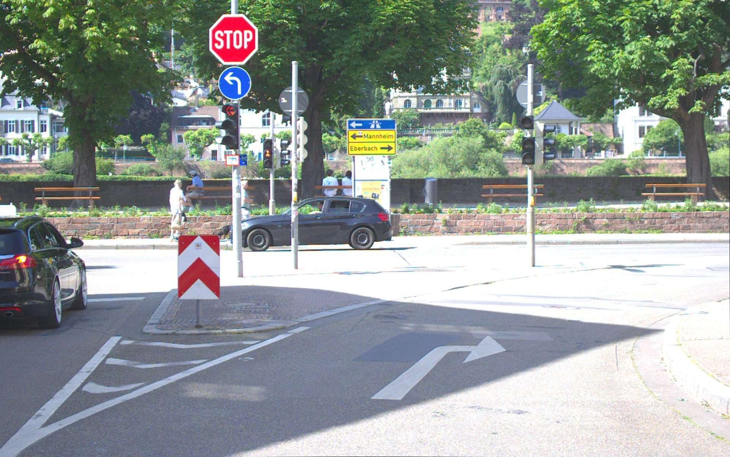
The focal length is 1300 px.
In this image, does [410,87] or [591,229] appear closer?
[591,229]

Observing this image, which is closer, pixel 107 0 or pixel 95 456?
pixel 95 456

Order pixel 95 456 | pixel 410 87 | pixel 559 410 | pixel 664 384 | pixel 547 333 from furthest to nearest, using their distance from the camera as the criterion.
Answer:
pixel 410 87, pixel 547 333, pixel 664 384, pixel 559 410, pixel 95 456

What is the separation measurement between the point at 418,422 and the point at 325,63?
36517 mm

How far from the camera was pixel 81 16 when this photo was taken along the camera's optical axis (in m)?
38.3

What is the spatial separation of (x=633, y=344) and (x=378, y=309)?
455 centimetres

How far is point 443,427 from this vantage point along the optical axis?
9455 millimetres

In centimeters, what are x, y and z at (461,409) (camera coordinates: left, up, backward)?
(-77, -143, -1017)

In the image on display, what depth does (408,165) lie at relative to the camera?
130 feet

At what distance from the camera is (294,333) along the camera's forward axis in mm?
15115

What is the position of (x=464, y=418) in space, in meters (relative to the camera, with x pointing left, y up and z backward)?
(-0.75, -1.43, -9.67)

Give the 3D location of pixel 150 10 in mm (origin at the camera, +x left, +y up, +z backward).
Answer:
(6533, 6530, -40158)

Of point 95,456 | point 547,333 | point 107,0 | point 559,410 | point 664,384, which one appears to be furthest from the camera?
point 107,0

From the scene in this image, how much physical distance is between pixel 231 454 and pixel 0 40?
37415 mm

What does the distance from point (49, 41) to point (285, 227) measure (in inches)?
425

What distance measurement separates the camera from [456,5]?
43589 millimetres

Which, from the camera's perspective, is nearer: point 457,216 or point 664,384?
point 664,384

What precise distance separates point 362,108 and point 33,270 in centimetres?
3267

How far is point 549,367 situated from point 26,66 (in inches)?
1259

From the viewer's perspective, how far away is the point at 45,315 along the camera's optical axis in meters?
16.1

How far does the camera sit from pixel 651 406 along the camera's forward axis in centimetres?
1036

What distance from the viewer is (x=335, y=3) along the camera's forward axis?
40.2 metres

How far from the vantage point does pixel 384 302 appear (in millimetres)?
19144
